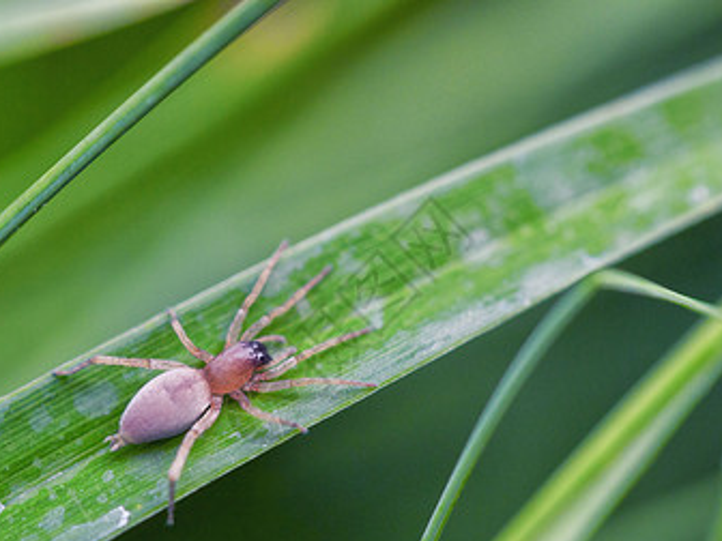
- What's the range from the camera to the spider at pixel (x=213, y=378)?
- I'd say 0.046 meters.
